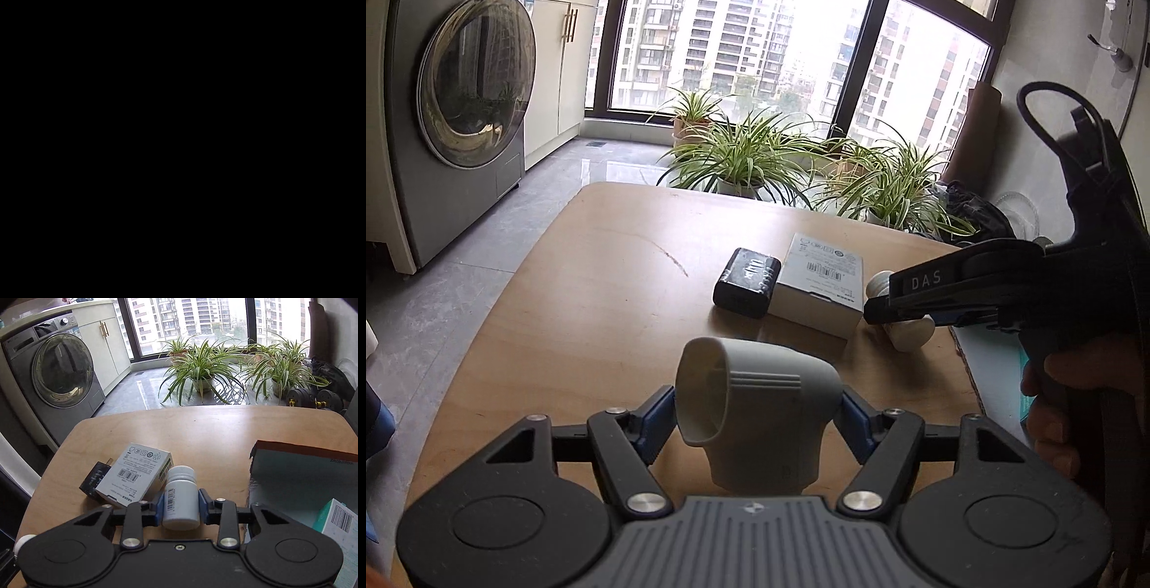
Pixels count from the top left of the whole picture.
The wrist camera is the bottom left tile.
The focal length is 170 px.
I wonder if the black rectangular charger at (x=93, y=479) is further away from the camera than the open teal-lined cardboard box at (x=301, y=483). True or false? true
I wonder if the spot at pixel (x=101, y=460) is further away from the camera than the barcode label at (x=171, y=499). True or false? true
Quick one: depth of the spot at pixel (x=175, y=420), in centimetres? about 25.6 cm
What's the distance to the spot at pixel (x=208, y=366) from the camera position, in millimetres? about 855 mm
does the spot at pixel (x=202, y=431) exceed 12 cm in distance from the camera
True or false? true
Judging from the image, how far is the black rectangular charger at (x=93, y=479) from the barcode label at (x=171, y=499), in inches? about 4.3 in
